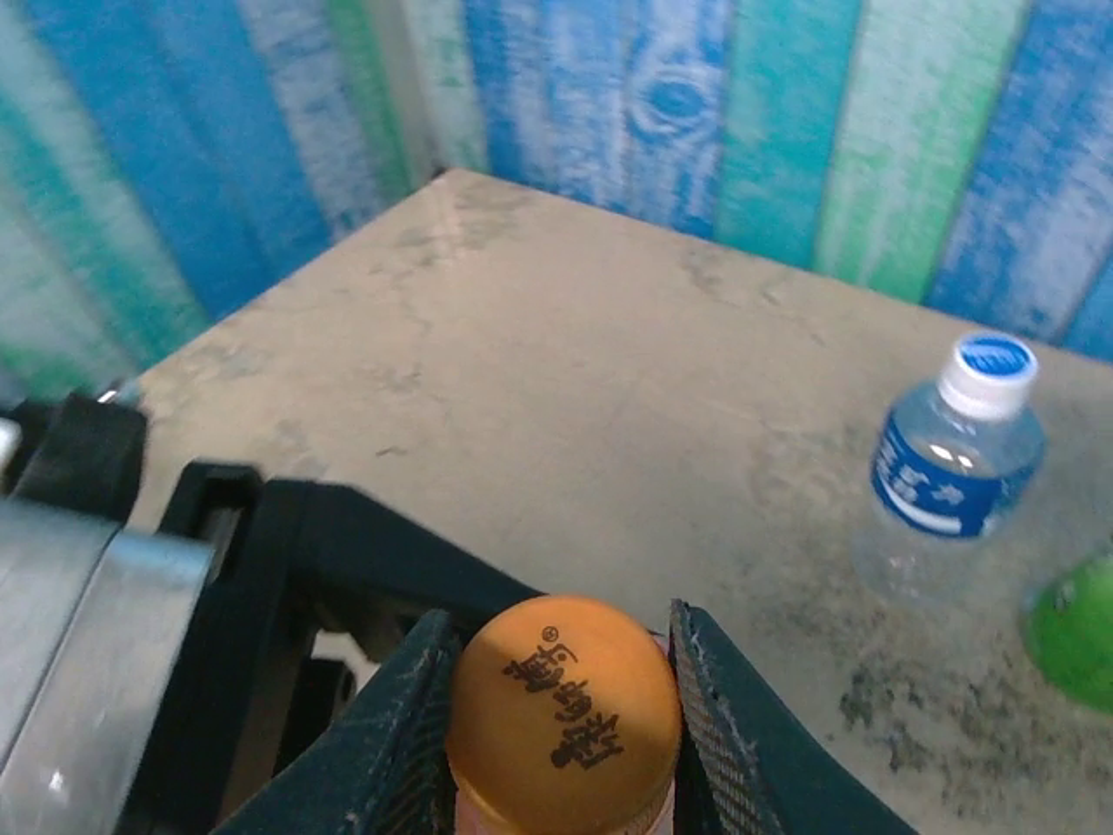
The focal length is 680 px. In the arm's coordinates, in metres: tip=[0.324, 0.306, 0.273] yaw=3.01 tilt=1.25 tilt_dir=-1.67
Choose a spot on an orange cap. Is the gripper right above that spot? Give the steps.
Orange cap: at (560, 714)
Spot straight below the gripper: (567, 645)
Error right in the picture: about -0.001 m
Error up in the picture: about -0.011 m
Picture right, in the arm's axes = (cos(yaw), sin(yaw)) = (cos(3.01), sin(3.01)) = (-0.991, 0.131)
Picture up, in the arm's axes = (-sin(yaw), cos(yaw)) = (-0.131, -0.991)
Move = error right * picture right + error up * picture up = -0.001 * (-0.991, 0.131) + (-0.011) * (-0.131, -0.991) = (0.002, 0.011) m
Goal = tip + move = (0.324, 0.306) + (0.002, 0.011) = (0.326, 0.317) m
Length of the move = sqrt(0.002^2 + 0.011^2) = 0.011 m
Lined up (within 0.02 m)? 0.011 < 0.02, so yes
